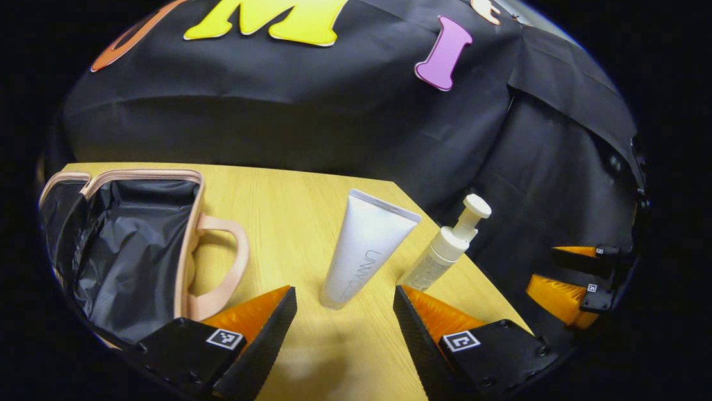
Distance of the white tube near (363, 250) relative to point (442, 159)? A rough figure will do.
Looks like 22 inches.

Distance of the white pump bottle near (447, 250) relative to the yellow wooden table near (302, 196)? A rough figure will do.
Looks like 11 inches.

Distance of point (451, 338) relative to point (306, 356)? A rough figure will do.
Looks like 7 inches.

Distance of point (383, 192) relative to point (418, 334)? A rough figure will do.
Looks like 19 inches.

Distance of point (396, 95) relative to point (312, 114)? A rough figure will do.
Looks like 8 inches.

Range to point (396, 95)? A rough figure will do.
Approximately 17 inches.

